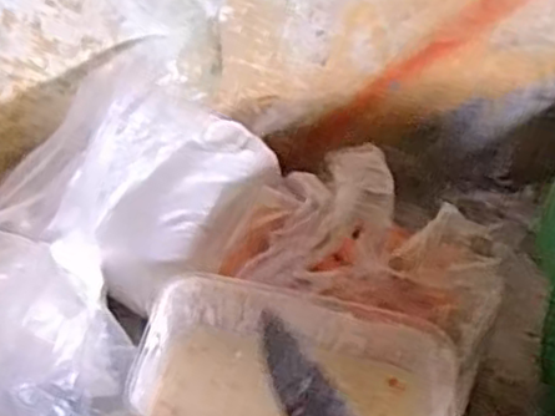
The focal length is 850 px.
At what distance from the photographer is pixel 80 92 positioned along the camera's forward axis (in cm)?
58.1

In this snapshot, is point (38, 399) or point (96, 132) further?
point (96, 132)

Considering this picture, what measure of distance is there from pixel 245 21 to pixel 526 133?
0.908 ft

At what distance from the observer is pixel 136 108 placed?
556 millimetres

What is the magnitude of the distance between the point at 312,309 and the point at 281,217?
0.060 metres

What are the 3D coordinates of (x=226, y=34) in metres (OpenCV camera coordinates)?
(-0.036, -0.119, 0.594)

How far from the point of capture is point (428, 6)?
631 millimetres

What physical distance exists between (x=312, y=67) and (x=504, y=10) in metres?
0.151

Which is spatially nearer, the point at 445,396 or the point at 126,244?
the point at 445,396

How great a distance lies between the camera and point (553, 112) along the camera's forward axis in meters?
0.731

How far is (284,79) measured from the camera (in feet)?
2.057

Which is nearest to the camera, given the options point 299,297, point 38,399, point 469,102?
point 38,399

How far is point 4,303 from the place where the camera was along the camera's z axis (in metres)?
0.383

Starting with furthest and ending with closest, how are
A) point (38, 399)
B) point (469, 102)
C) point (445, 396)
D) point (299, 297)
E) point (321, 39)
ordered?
point (469, 102)
point (321, 39)
point (299, 297)
point (445, 396)
point (38, 399)

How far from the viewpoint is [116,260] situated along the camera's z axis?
53.0 centimetres

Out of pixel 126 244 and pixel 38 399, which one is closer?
pixel 38 399

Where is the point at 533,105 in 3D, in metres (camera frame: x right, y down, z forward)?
(0.207, -0.083, 0.719)

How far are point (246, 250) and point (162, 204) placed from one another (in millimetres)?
63

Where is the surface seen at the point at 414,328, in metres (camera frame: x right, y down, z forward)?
(0.081, 0.072, 0.505)

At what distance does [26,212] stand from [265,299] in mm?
162

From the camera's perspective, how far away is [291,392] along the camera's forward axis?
0.307 meters

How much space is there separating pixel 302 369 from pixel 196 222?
247mm

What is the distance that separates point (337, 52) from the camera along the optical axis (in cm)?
62.9
